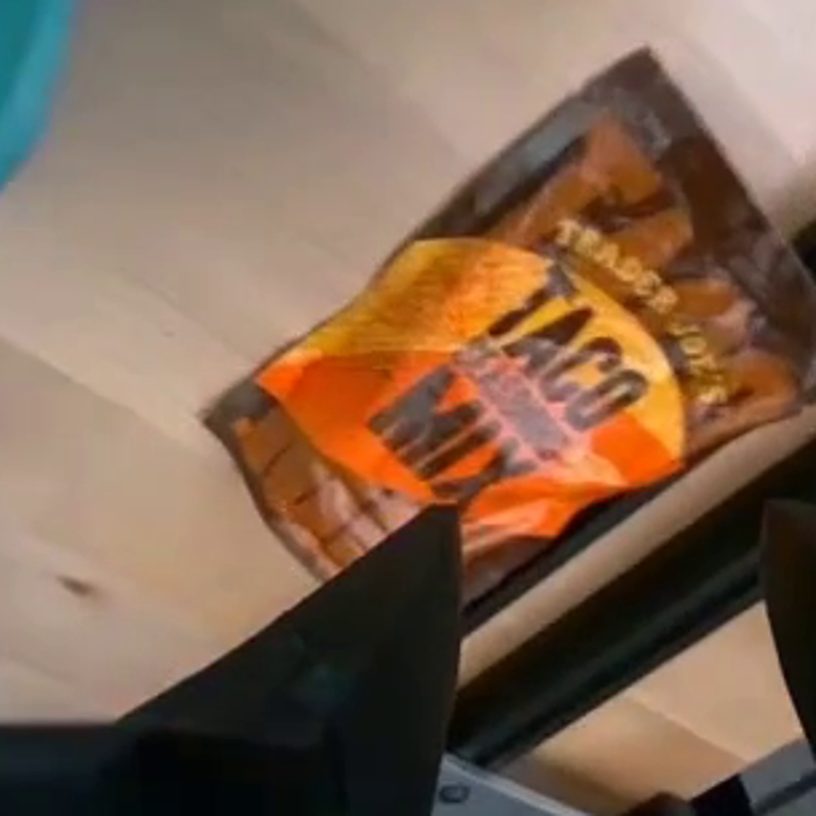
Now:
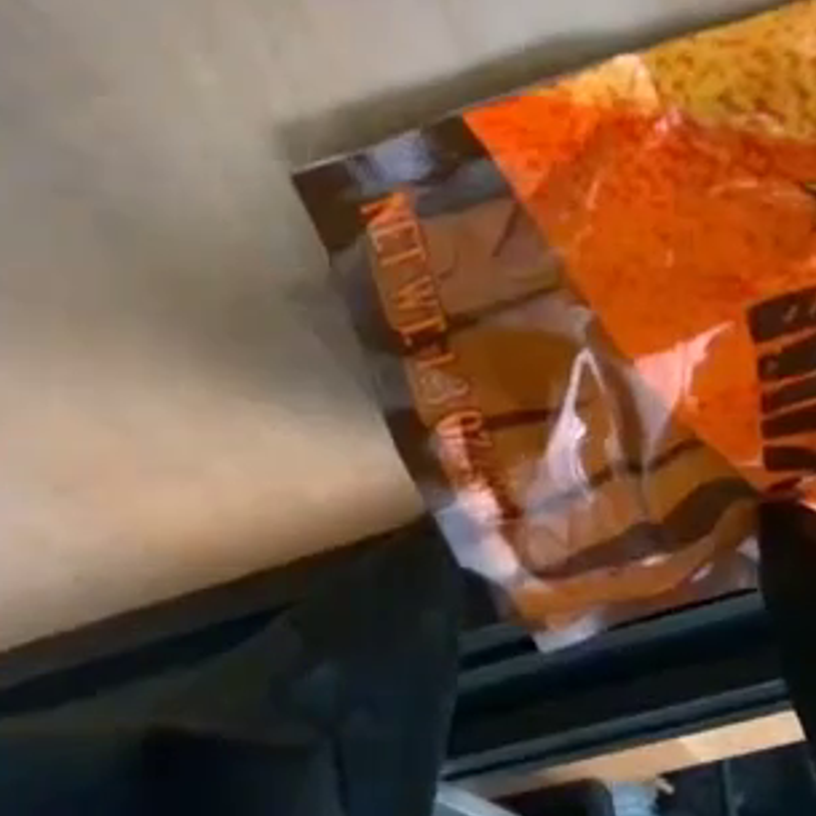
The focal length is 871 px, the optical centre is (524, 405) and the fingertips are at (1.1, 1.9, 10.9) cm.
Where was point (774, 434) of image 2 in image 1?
[426, 478]
